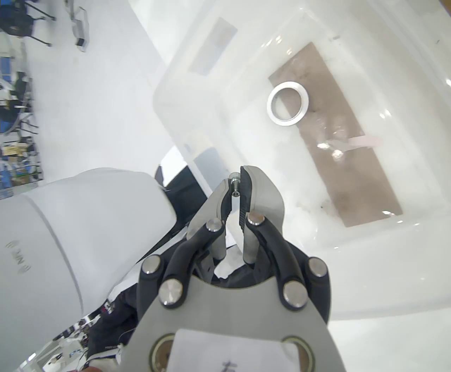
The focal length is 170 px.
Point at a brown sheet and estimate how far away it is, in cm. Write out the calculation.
Position in the image: (353, 170)
Edge pixels: (292, 57), (375, 221)
Apparent span = sqrt((375 - 292)^2 + (221 - 57)^2) = 184 px
Physical span ≈ 21.7 cm
Depth = focal length * physical span / apparent span = 170 * 21.7 / 184 = 20.0 cm
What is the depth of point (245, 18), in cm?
16.5
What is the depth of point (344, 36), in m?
0.169
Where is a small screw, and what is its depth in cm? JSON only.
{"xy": [233, 179], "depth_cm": 12.6}
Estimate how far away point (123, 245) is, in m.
0.256
